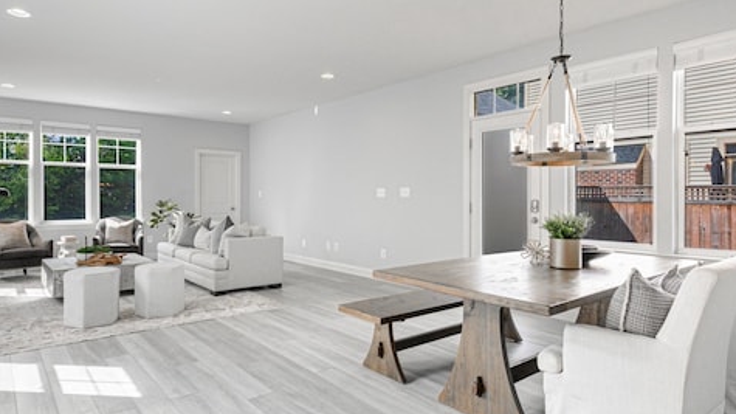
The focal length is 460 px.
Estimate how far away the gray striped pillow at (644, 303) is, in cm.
199.9
